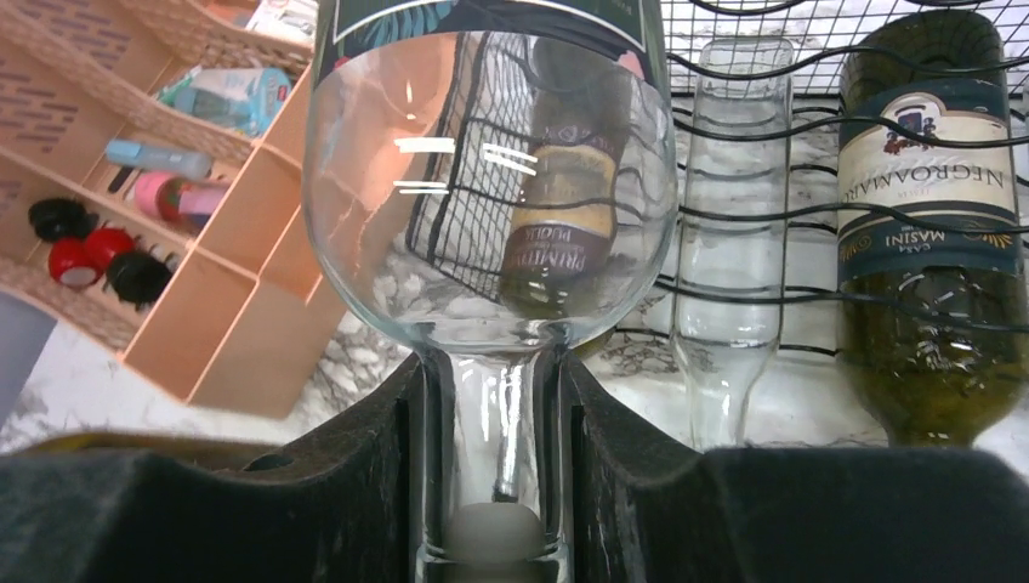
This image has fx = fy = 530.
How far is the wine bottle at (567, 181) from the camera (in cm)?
11.2
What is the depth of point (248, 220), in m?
0.355
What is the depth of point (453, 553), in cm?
10.7
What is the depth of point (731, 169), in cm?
35.8
